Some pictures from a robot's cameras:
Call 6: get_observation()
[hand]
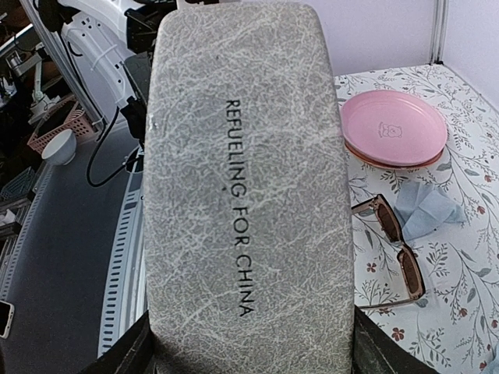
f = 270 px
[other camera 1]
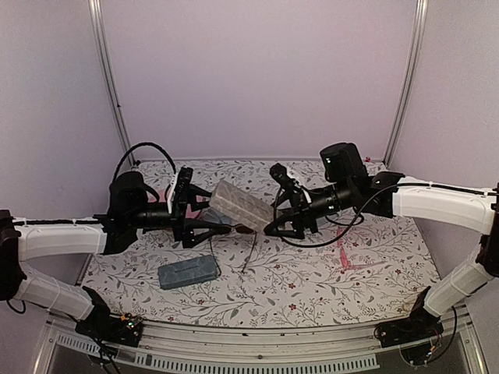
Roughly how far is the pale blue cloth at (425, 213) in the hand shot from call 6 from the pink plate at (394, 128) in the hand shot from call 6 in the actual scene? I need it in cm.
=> 17.8
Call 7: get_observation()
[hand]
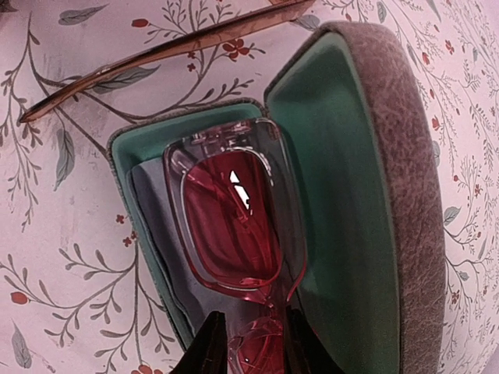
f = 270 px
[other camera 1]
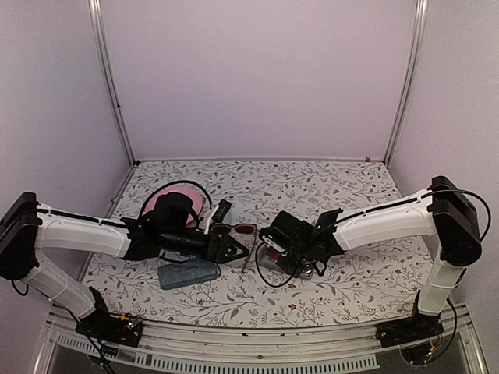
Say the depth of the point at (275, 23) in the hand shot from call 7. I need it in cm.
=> 12.6
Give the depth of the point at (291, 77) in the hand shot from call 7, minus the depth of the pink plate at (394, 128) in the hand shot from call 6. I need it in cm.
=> -34.5
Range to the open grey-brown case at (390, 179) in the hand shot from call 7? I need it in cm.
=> 4.5
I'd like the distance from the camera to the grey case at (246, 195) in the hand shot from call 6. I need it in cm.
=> 7.6
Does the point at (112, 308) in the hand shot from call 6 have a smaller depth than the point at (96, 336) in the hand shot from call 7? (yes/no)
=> no
